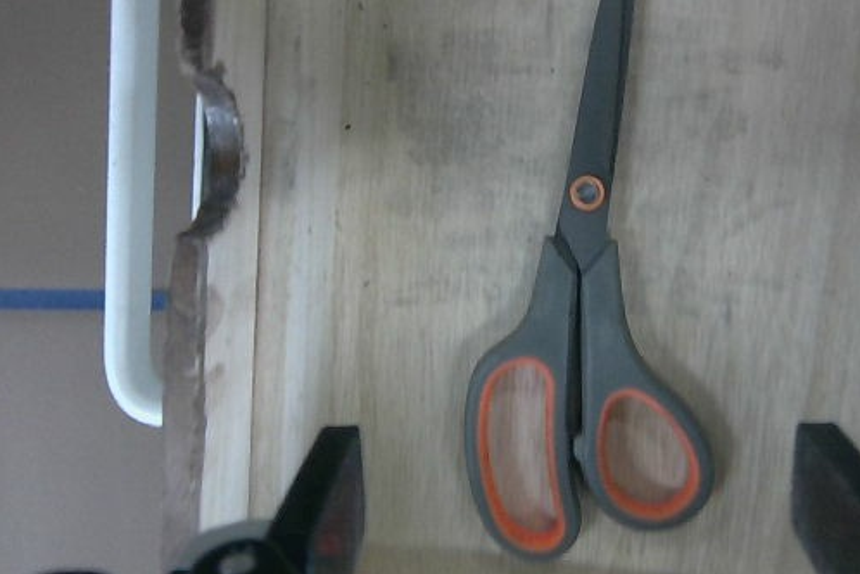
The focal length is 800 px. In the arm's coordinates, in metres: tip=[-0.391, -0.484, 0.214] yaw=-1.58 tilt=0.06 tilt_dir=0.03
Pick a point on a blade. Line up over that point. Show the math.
Blade: at (582, 227)
Where the gripper would land: (554, 399)
Gap right in the picture ~ 0.010 m
Gap up in the picture ~ 0.051 m
Picture right, in the arm's axes = (cos(yaw), sin(yaw)) = (cos(-1.58), sin(-1.58)) = (-0.009, -1.000)
Picture up, in the arm's axes = (-sin(yaw), cos(yaw)) = (1.000, -0.009)
Move = gap right * picture right + gap up * picture up = 0.010 * (-0.009, -1.000) + 0.051 * (1.000, -0.009) = (0.051, -0.010) m
New position = tip + move = (-0.391, -0.484) + (0.051, -0.010) = (-0.340, -0.494) m
Distance to move = sqrt(0.051**2 + (-0.010)**2) = 0.052 m
Lined up before the move (within 0.02 m)? 0.052 >= 0.02, so no
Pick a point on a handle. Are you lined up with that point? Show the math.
Handle: at (520, 415)
Where the gripper would land: (554, 399)
Gap right in the picture ~ -0.010 m
Gap up in the picture ~ -0.008 m
Picture right, in the arm's axes = (cos(yaw), sin(yaw)) = (cos(-1.58), sin(-1.58)) = (-0.009, -1.000)
Picture up, in the arm's axes = (-sin(yaw), cos(yaw)) = (1.000, -0.009)
Move = gap right * picture right + gap up * picture up = -0.010 * (-0.009, -1.000) + (-0.008) * (1.000, -0.009) = (-0.008, 0.010) m
New position = tip + move = (-0.391, -0.484) + (-0.008, 0.010) = (-0.399, -0.474) m
Distance to move = sqrt((-0.008)**2 + 0.010**2) = 0.013 m
Lined up (within 0.02 m)? 0.013 < 0.02, so yes
